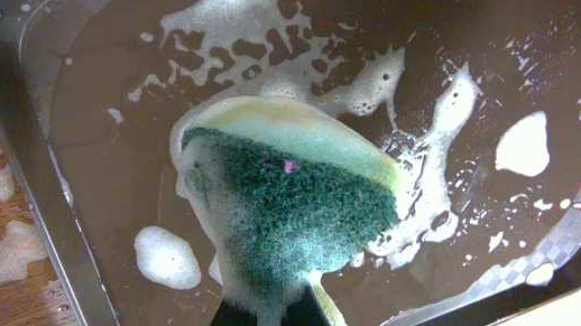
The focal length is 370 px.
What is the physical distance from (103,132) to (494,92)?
0.25 meters

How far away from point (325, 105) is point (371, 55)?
0.131ft

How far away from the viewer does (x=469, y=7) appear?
0.736 feet

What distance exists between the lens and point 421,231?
0.27 meters

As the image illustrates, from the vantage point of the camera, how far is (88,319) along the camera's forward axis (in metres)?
0.20

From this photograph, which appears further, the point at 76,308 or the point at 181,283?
the point at 181,283

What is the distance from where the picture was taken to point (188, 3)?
6.87 inches

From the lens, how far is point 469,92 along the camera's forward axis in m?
0.24

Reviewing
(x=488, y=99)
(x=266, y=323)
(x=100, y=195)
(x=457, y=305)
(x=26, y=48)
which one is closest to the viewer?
(x=266, y=323)

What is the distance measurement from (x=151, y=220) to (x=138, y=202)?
0.01 m

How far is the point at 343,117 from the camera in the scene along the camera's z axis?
220 mm

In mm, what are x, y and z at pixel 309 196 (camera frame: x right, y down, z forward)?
(4, 7, 77)

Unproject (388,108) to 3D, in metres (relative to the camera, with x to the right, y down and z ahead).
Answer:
(0.061, -0.034, 0.228)

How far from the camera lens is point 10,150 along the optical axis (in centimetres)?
15.7

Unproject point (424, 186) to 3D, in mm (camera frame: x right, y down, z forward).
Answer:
(93, 16, 257)

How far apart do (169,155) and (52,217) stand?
6.5 cm

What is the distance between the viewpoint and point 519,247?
1.018 feet

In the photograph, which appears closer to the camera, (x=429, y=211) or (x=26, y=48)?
(x=26, y=48)

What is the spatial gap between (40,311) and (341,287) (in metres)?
0.19

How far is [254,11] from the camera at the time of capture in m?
0.18

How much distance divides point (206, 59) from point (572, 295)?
1.307 ft

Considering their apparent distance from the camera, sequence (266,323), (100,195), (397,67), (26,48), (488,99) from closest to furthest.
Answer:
(266,323) < (26,48) < (100,195) < (397,67) < (488,99)
